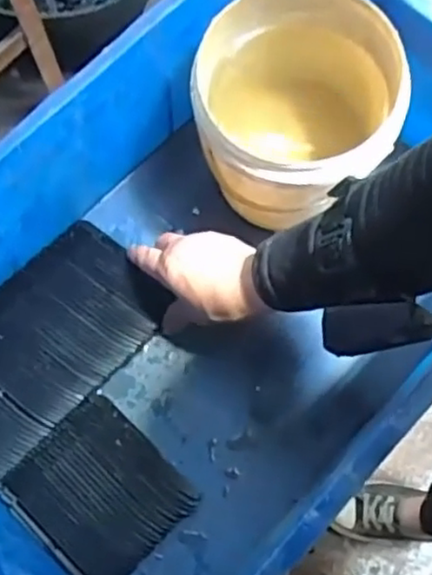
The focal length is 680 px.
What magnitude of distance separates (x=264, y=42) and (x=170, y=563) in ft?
1.43

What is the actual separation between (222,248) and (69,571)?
0.28 metres

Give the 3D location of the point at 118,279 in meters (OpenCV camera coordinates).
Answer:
(-0.086, -0.006, 0.605)

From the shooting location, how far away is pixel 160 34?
1.773 ft

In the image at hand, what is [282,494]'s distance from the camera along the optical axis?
0.55 meters

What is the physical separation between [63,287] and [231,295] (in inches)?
6.76

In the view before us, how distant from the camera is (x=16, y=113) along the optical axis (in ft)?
4.72

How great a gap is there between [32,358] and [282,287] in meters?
0.24

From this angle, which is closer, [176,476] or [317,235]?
[317,235]

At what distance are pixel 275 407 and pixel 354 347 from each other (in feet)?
0.55

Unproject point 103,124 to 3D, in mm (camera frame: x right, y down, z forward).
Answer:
(-90, -128, 558)

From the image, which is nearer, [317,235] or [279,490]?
[317,235]

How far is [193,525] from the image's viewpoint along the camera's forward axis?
1.784 feet

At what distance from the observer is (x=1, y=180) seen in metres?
0.50

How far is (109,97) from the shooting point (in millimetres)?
540

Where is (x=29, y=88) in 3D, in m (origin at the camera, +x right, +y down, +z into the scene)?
(-0.384, -0.405, 1.447)

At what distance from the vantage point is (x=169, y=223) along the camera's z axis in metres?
0.64

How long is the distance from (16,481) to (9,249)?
0.617ft

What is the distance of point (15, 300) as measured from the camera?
0.59m

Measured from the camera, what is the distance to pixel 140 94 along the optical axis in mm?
567

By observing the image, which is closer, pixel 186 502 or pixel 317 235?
pixel 317 235
